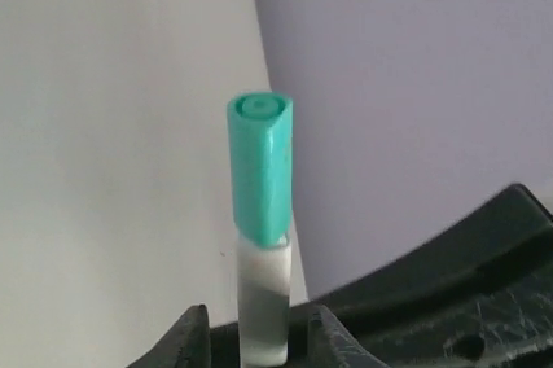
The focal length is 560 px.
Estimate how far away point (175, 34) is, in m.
0.56
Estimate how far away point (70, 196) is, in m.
0.40
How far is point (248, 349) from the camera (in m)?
0.15
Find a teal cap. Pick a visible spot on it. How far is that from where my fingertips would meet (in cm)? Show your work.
Where the fingertips would meet: at (258, 320), depth ≈ 14.9 cm
Teal cap: at (259, 112), depth ≈ 10.2 cm
Forward = object depth - fingertip depth = 10.2 - 14.9 = -4.7 cm
Right of the fingertips ≈ 0.1 cm
Down from the fingertips ≈ -4.4 cm
Total distance = √(forward² + right² + down²) = √((-4.7)² + 0.1² + (-4.4)²) = 6.4 cm
